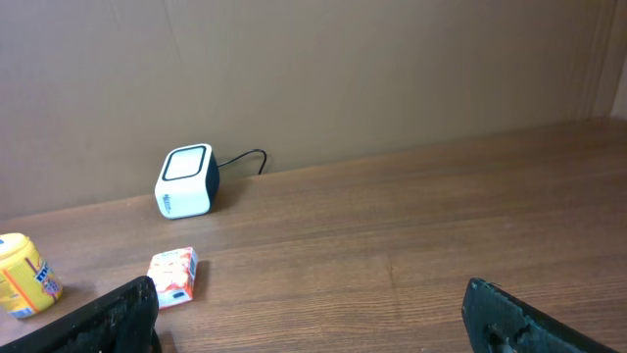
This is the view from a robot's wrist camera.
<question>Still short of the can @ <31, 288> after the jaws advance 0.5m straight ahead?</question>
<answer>no</answer>
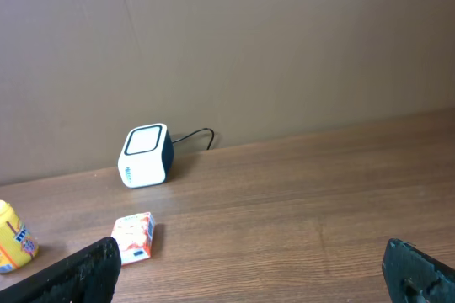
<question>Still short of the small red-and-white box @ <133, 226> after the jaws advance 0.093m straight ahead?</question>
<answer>yes</answer>
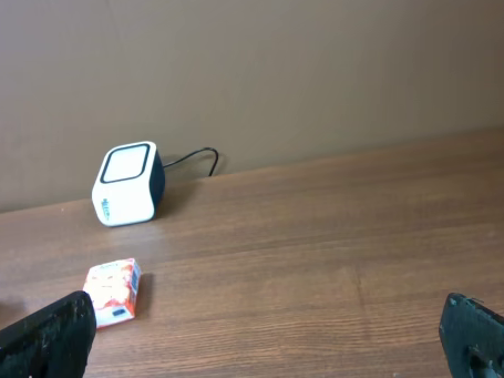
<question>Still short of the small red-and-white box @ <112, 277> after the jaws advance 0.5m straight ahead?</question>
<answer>no</answer>
